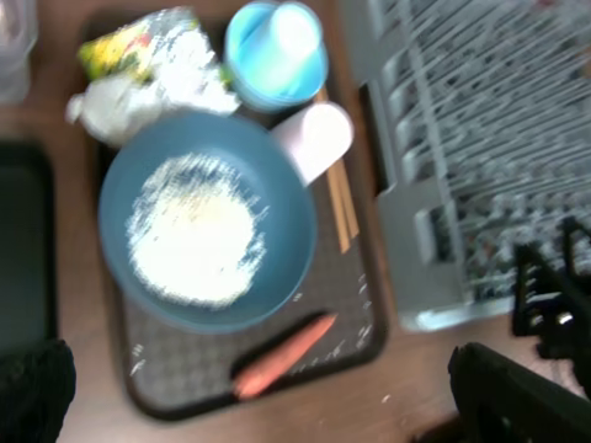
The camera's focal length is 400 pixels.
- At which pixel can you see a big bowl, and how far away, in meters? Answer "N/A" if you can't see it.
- 205,222, 0.395 m
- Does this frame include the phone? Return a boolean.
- False
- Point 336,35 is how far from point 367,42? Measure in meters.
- About 0.053 m.
